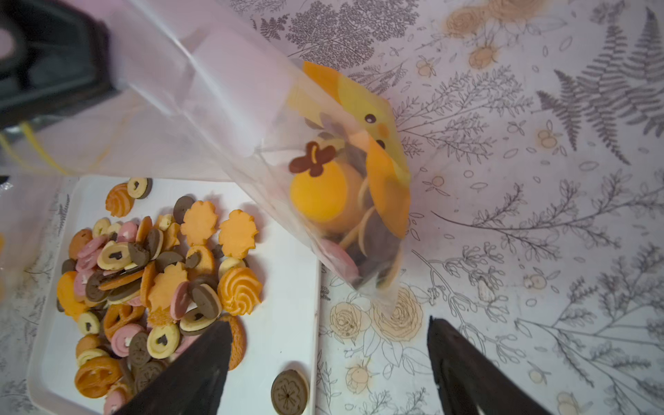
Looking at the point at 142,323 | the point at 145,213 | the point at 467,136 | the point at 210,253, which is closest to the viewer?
the point at 467,136

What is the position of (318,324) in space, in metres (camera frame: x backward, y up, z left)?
(-0.195, -0.095, 0.008)

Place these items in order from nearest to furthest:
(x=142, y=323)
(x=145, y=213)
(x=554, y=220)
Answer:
(x=554, y=220) < (x=142, y=323) < (x=145, y=213)

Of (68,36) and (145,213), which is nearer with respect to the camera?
(68,36)

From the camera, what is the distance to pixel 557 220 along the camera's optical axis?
0.528 feet

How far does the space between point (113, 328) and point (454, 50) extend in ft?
1.40

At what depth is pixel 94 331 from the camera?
26.4 centimetres

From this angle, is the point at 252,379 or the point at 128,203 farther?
the point at 128,203

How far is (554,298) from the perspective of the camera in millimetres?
153

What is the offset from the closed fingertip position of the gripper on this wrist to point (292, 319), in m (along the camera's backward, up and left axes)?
(-0.110, -0.045, 0.032)

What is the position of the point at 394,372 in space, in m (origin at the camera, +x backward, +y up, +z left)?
(-0.174, -0.118, -0.050)

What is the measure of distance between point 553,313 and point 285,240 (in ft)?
0.67

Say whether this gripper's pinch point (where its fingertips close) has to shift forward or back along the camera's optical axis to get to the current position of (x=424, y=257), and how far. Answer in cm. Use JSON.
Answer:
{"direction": "forward", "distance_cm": 8.7}

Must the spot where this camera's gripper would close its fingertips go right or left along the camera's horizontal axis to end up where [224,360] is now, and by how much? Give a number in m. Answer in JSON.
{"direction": "left", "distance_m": 0.042}

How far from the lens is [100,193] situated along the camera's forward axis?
328 mm

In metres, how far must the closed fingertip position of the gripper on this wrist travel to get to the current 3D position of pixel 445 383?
0.04

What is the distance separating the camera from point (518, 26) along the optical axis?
19.4 cm

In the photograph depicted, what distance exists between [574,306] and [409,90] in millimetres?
190

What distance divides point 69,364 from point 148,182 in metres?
0.23

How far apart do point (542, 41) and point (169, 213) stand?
0.40 meters

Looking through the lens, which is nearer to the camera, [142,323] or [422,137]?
[422,137]

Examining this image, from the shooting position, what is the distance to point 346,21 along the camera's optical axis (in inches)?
9.92

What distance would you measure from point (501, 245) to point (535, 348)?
6.3 centimetres

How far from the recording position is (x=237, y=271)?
0.21m

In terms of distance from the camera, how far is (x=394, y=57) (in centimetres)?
22.5

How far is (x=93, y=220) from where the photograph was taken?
322mm

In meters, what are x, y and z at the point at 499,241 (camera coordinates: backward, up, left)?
(-0.169, -0.026, -0.125)
